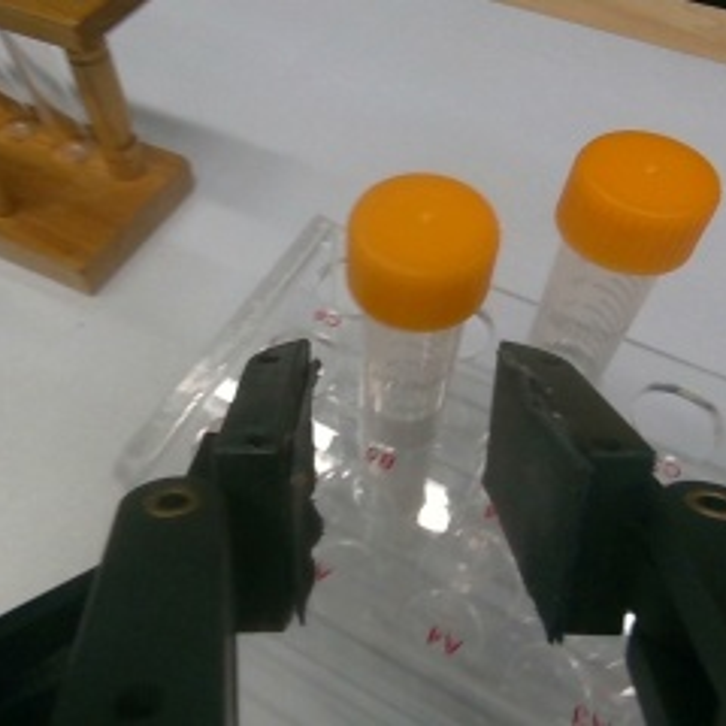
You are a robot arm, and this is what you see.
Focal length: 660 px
To reach the orange-capped tube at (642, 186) from the image centre, should the gripper move away from or towards the image's right edge? Answer: towards
To push the orange cap at (421, 222) closer to the orange-capped tube, which way in the camera image should the gripper shove it, left or right? Answer: right
